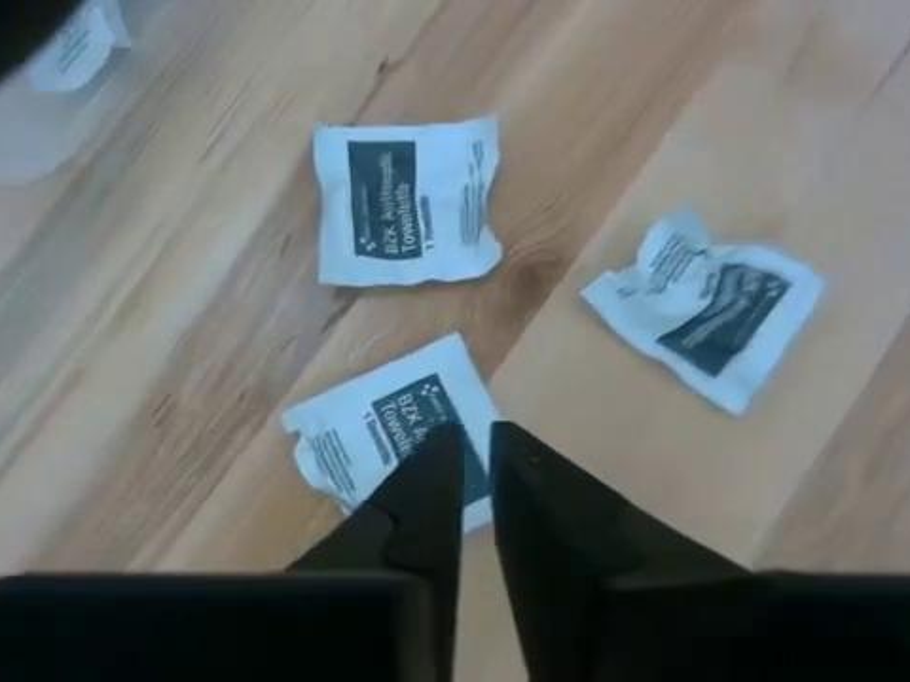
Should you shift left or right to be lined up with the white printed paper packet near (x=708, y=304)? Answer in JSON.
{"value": "right"}
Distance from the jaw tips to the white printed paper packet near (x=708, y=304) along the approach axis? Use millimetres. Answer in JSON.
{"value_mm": 67}
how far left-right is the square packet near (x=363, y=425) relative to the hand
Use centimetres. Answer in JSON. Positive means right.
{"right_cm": -2.7}
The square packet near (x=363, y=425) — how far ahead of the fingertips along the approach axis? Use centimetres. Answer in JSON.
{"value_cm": 5.3}
